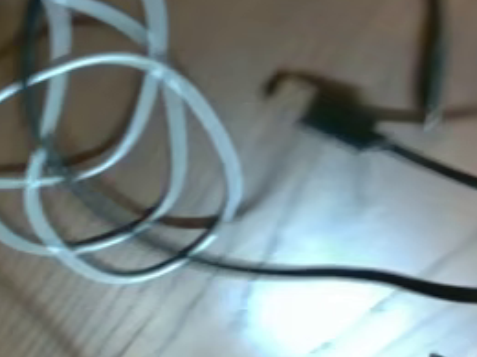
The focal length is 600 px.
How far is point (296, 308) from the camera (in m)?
0.265
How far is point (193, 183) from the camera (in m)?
0.236
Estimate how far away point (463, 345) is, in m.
0.280
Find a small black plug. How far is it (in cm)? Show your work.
Position in the image: (336, 116)
Edges: (317, 131), (341, 83)
Span in pixels = sqrt((341 - 317)**2 + (131 - 83)**2) = 54 px
Actual span ~ 1.9 cm
Distance = focal length * actual span / span in pixels = 600 * 1.9 / 54 = 21.1 cm
